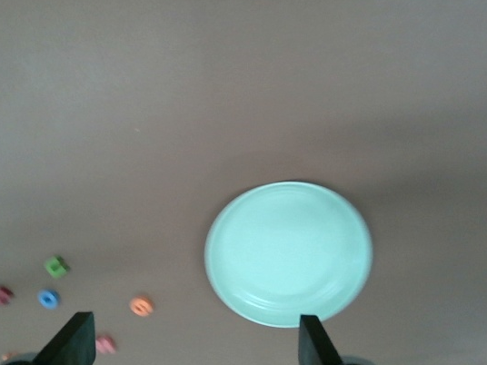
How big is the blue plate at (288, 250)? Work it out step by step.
Actual span ~ 20.0 cm
Opposite edges: (205, 254), (371, 254)
Span in the image = 371 - 205 = 166 px
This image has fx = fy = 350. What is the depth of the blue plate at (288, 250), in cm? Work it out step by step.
Depth = focal length * actual span / span in the image = 350 * 20.0 / 166 = 42.2 cm
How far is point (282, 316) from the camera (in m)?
0.465
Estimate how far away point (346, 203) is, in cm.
40.3
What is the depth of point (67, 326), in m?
0.134
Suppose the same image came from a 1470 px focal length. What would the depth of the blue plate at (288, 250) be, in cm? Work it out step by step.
Depth = focal length * actual span / span in the image = 1470 * 20.0 / 166 = 177.1 cm
